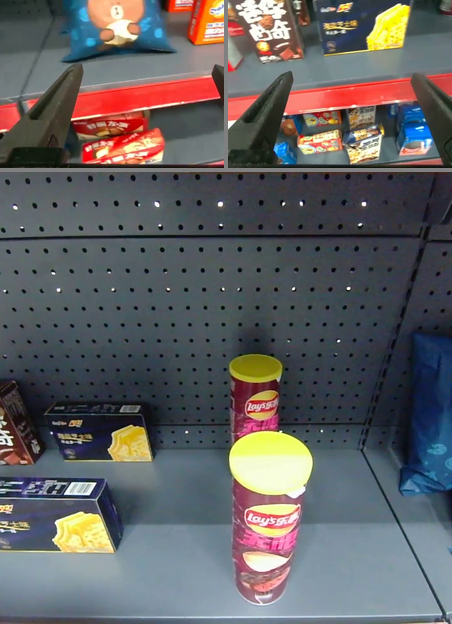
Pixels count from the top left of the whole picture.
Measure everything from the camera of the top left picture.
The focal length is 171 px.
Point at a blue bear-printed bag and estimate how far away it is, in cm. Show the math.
Position in the image: (114, 17)
Opposite edges: (67, 20), (162, 20)
Span in pixels = 162 - 67 = 95 px
Actual span: about 15.4 cm
Depth = focal length * actual span / span in pixels = 171 * 15.4 / 95 = 27.7 cm
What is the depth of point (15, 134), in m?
0.068
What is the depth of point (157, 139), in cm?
52.6
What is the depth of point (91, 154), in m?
0.499
